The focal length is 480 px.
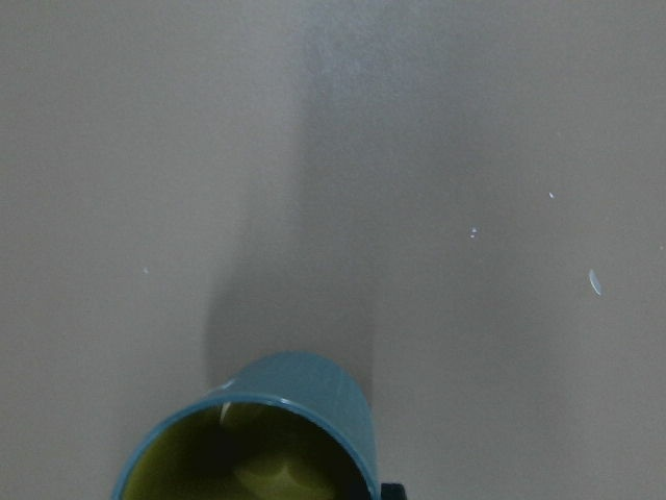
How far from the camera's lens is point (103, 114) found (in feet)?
0.847

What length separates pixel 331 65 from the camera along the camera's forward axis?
0.260m

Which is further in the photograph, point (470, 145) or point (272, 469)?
point (470, 145)

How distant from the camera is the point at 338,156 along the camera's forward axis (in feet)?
0.842

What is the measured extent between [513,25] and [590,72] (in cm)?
4.9

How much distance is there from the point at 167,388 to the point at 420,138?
0.186m

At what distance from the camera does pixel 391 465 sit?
24.4 centimetres

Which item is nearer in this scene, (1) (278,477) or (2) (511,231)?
(1) (278,477)

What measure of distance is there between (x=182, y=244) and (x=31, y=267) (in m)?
0.080

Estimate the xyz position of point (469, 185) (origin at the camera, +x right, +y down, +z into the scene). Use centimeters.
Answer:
(7.2, -3.3, 25.5)

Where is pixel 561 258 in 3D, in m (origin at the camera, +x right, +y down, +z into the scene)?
(0.119, 0.005, 0.252)

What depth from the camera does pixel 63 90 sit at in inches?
10.20

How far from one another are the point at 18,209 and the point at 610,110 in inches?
12.61

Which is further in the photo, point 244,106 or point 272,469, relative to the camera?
point 244,106

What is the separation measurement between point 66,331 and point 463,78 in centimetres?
24.9

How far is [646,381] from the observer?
24.8cm

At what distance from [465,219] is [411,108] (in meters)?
0.066

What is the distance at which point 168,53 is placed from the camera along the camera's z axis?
261 mm

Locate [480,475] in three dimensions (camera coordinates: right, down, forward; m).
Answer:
(0.074, 0.115, 0.244)

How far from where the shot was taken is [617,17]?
262mm

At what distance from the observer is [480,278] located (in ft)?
0.826
